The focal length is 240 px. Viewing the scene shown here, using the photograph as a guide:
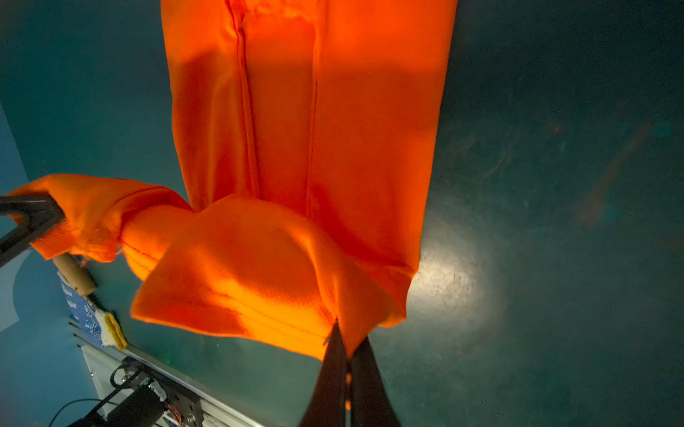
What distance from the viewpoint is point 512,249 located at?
16.5 centimetres

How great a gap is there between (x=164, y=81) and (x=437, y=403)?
1.299ft

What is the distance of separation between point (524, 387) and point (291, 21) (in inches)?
12.30

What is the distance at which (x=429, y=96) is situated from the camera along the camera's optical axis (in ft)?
0.51

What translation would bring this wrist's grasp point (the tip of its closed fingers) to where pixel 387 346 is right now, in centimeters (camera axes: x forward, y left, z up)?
(13.0, -4.3, -7.7)

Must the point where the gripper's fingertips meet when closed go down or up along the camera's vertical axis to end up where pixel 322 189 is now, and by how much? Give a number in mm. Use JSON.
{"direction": "up", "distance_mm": 59}

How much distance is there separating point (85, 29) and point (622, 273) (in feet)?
1.74

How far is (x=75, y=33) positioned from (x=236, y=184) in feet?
0.93

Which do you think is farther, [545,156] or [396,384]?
[396,384]

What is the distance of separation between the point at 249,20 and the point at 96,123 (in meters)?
0.28

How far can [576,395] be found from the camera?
6.80 inches

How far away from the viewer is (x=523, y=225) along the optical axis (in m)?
0.16

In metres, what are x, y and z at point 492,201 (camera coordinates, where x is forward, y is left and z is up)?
(0.161, -0.101, -0.001)

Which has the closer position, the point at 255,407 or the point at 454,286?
the point at 454,286

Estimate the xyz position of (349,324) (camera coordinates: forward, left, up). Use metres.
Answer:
(0.085, -0.002, -0.041)

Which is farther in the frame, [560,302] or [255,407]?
[255,407]

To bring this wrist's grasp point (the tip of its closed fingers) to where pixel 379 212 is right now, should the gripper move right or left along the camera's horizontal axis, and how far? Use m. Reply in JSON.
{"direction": "right", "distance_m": 0.029}

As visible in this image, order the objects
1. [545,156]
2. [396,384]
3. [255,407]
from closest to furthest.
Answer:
[545,156]
[396,384]
[255,407]

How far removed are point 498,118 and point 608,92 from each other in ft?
0.17

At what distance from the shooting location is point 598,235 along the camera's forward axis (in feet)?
0.48

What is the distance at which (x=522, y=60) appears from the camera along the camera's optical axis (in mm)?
138

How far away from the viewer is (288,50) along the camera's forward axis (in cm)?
17.8

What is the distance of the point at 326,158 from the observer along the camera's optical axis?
18.3cm

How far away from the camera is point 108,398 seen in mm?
405

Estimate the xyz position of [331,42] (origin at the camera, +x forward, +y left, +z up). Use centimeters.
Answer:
(16.0, 0.8, 9.9)

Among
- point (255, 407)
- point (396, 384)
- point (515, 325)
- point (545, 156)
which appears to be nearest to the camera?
point (545, 156)

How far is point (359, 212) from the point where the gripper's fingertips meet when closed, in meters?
0.10
